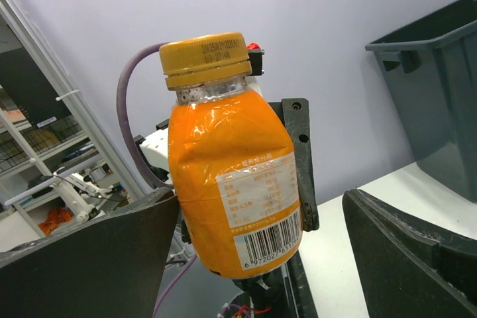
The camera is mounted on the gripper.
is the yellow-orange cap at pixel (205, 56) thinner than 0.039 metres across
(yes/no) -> Yes
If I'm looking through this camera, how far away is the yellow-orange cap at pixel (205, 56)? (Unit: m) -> 0.120
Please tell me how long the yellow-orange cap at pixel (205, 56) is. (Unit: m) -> 0.038
